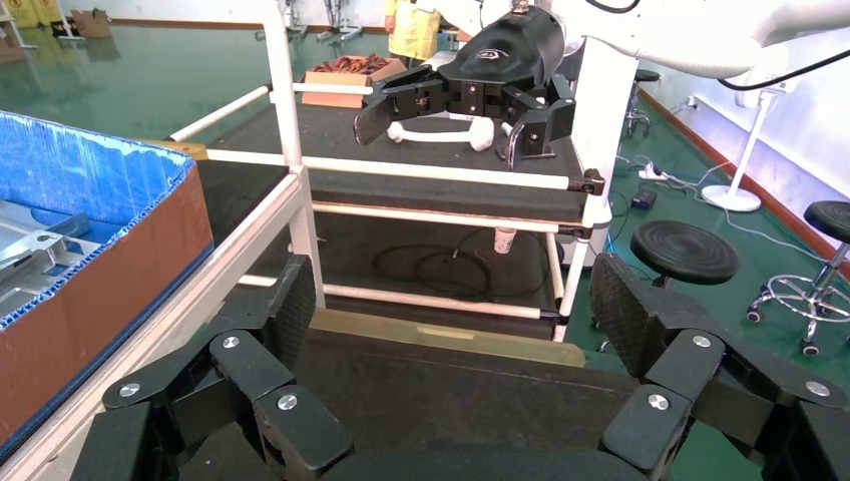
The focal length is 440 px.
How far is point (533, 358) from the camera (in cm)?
58.9
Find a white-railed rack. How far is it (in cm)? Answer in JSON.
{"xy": [441, 170], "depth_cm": 102.7}
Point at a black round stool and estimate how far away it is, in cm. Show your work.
Pixel: (686, 251)
Edges: (634, 254), (735, 250)
Size in pixels = sqrt((735 - 634)**2 + (254 - 250)**2) = 101 px
True size ~ 31.1 cm
Depth = focal length * true size / size in pixels = 440 * 31.1 / 101 = 135.5 cm
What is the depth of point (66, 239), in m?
0.36
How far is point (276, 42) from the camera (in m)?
0.53
